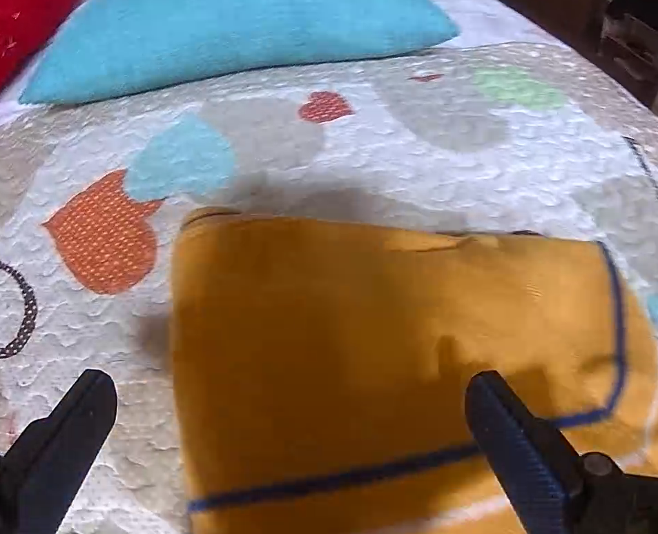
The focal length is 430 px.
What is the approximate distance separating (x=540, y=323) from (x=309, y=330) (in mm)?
89

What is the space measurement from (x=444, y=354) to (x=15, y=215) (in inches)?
13.03

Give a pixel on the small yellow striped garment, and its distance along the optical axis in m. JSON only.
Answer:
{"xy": [384, 409], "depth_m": 0.134}

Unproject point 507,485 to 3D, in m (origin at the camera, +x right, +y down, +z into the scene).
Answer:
(0.042, 0.051, 0.083)

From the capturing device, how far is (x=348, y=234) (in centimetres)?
19.8

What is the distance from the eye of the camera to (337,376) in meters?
0.142

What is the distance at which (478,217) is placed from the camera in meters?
0.258

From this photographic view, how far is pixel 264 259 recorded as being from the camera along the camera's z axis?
17.9 centimetres

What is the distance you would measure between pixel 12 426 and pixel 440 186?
1.009 feet

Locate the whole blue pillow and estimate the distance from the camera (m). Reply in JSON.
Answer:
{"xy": [240, 16], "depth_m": 0.324}

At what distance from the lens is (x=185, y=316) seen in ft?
0.532

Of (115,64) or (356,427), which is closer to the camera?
(356,427)

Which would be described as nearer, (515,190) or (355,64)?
(515,190)

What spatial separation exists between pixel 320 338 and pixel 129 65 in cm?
32.7

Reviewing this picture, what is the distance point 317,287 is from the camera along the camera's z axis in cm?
16.8

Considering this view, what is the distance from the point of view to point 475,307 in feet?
0.514

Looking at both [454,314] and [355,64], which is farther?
[355,64]

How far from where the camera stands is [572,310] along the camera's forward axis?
0.153 meters

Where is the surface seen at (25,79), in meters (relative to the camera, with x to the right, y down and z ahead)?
(-0.489, -0.305, 0.511)
